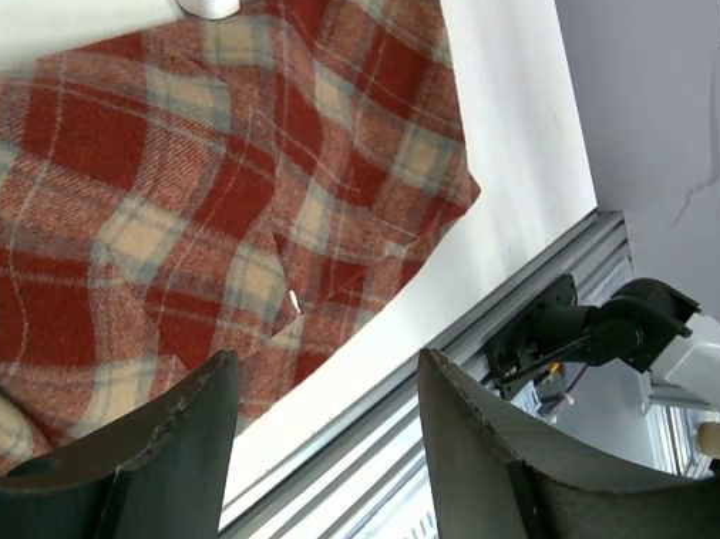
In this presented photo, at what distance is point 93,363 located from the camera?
24.7cm

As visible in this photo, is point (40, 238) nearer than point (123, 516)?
No

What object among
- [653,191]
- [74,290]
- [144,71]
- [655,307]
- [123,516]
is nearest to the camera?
[123,516]

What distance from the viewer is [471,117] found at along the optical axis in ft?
1.881

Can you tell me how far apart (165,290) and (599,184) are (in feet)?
2.399

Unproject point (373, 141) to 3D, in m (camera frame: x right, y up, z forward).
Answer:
(0.010, 0.099, 0.429)

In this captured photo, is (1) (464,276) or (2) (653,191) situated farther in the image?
(2) (653,191)

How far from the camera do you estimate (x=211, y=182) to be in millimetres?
285

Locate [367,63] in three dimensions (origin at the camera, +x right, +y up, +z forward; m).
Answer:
(0.005, 0.153, 0.415)

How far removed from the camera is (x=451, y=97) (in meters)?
0.438

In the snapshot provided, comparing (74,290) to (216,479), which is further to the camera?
(74,290)

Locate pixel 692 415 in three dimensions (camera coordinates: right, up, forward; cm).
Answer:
(61.9, -27.3, 103.9)

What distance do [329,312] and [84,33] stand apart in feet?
0.778

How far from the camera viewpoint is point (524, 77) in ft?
2.148

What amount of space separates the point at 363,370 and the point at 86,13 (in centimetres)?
31.1

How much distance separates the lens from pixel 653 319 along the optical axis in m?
0.518

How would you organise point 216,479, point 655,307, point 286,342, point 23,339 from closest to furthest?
point 216,479
point 23,339
point 286,342
point 655,307

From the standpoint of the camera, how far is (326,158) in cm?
37.4

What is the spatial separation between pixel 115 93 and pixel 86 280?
0.295 feet

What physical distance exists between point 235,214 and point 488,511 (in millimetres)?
257

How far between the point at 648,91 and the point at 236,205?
2.181ft

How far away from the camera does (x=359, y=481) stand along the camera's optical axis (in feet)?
1.430

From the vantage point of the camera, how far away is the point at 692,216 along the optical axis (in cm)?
78.4
